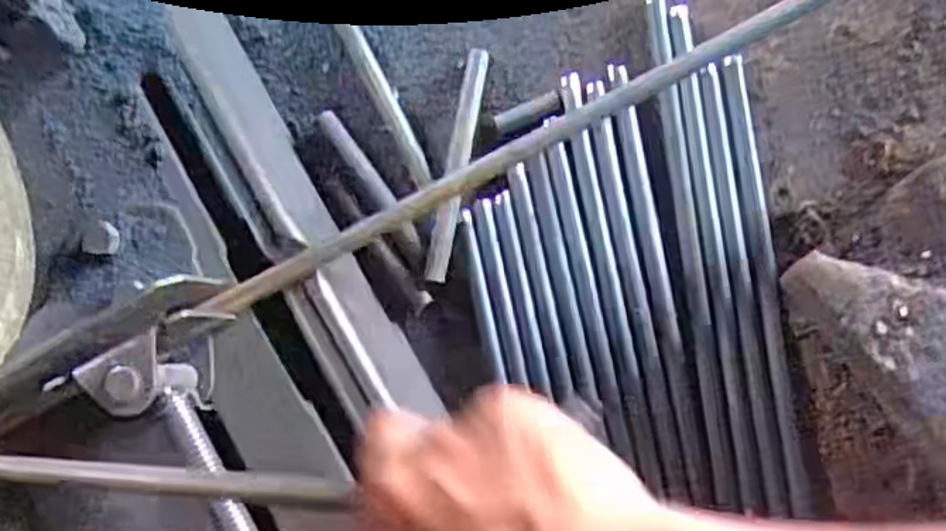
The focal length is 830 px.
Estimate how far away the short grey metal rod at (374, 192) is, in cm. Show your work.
Endpoints: (323, 111), (422, 260)
True size ~ 10.6 cm
Size in pixels = sqrt((422 - 323)**2 + (260 - 111)**2) = 179 px
Distance = focal length * true size / size in pixels = 830 * 10.6 / 179 = 49.2 cm
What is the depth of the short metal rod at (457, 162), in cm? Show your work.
Endpoints: (481, 49), (434, 282)
True size ~ 13.9 cm
Size in pixels = sqrt((481 - 434)**2 + (282 - 49)**2) = 238 px
Distance = focal length * true size / size in pixels = 830 * 13.9 / 238 = 48.5 cm
